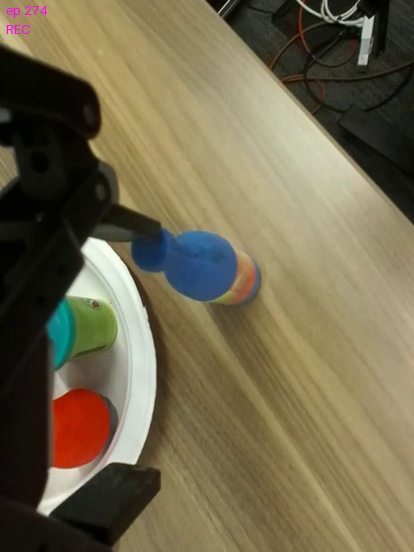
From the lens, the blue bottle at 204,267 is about 17.8 cm away.
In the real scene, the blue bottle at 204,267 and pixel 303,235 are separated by 8.9 cm, point to point.
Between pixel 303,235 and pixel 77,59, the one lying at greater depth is pixel 77,59.
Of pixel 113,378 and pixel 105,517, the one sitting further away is pixel 113,378.
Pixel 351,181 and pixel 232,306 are 9.9 cm apart.
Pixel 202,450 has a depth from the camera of 25.6 cm.
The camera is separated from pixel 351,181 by 23.7 cm.
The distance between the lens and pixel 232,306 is 25.6 cm.
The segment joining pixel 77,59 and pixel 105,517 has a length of 30.3 cm.
